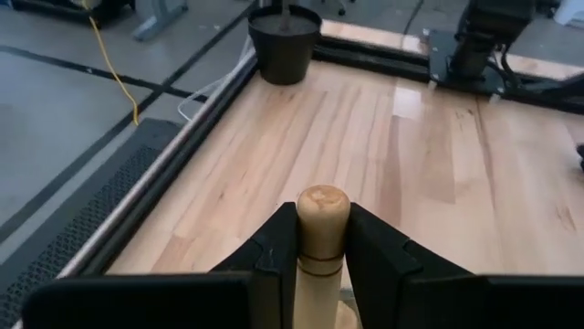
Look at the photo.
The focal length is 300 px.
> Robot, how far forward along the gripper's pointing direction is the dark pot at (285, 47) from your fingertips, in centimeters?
about 38.6 cm
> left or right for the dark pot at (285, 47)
left
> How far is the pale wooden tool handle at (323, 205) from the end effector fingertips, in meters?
about 0.020 m
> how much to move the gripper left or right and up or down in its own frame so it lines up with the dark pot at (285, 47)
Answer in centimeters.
left by 2.6 cm; up by 7.4 cm
